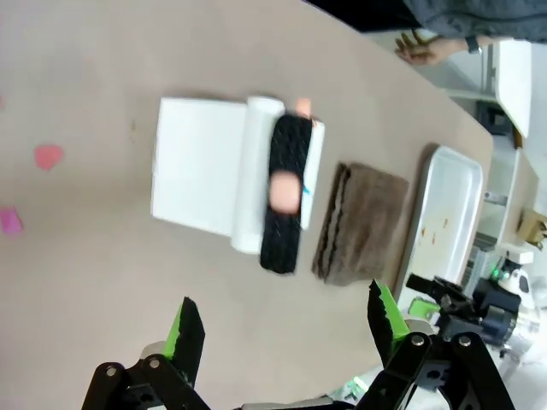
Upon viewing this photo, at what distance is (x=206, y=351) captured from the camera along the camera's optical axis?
0.346m

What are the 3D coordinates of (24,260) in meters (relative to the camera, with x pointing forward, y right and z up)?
(0.202, -0.222, -0.034)

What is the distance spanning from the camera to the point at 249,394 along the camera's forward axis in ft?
1.361

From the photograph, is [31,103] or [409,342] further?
[31,103]

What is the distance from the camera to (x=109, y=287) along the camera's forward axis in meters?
0.258

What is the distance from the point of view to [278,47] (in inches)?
11.30

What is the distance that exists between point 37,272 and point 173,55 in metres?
0.227

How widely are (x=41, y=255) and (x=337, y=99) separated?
14.14 inches

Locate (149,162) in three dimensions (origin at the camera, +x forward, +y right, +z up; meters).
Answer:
(0.250, -0.114, 0.051)

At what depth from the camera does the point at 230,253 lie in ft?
1.074

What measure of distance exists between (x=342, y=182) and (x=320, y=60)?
0.153 metres

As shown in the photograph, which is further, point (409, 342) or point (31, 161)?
point (31, 161)

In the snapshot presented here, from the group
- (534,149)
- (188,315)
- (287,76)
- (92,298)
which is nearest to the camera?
(188,315)

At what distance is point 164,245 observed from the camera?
281 mm

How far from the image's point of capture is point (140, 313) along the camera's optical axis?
0.283 meters

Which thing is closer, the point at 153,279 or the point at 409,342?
the point at 409,342

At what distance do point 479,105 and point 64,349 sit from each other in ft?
12.513

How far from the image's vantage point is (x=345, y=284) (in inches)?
17.44

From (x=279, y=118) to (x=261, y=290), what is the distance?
0.863 feet

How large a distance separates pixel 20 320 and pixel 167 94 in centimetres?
25.4

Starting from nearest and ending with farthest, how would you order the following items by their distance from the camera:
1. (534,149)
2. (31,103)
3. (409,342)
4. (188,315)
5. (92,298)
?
(409,342)
(188,315)
(31,103)
(92,298)
(534,149)

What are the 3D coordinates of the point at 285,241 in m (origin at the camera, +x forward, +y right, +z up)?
(0.157, 0.003, -0.010)

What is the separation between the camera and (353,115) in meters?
0.377
